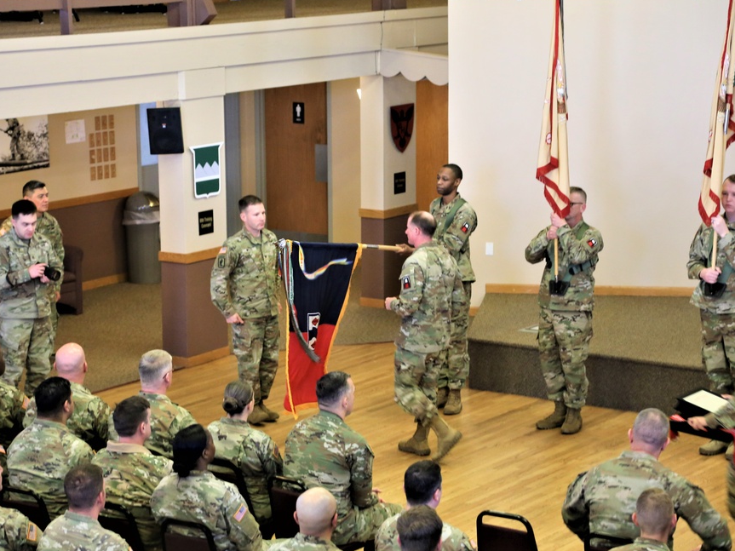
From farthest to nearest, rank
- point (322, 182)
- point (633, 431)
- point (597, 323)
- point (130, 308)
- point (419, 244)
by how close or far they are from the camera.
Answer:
point (322, 182), point (130, 308), point (597, 323), point (419, 244), point (633, 431)

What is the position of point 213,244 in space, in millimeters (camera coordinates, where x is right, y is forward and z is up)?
(-1413, 19036, 281)

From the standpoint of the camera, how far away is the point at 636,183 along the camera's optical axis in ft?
60.6

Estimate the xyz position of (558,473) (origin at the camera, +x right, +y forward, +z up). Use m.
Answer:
(1.29, 14.00, -1.33)

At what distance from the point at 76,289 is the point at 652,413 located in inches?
516

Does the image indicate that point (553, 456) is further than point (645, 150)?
No

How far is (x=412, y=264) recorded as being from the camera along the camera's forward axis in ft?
45.3

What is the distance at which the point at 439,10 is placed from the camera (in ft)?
73.6

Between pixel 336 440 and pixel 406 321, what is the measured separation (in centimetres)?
398

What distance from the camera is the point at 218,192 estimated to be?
62.2 feet

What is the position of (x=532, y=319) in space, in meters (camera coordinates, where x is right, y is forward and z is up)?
(1.41, 17.73, -0.38)

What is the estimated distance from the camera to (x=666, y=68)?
18105 millimetres

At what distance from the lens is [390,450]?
48.7ft

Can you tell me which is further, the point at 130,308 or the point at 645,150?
the point at 130,308

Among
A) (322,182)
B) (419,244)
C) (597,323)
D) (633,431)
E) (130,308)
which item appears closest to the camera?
(633,431)

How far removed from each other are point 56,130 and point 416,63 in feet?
14.1

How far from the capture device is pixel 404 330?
1416cm

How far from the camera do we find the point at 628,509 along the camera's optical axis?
9.12 m

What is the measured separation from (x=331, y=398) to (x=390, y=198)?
1177cm

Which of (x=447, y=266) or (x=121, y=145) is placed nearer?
(x=447, y=266)

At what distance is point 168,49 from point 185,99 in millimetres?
619

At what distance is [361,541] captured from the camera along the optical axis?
10.4 m

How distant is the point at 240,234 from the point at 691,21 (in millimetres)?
4811
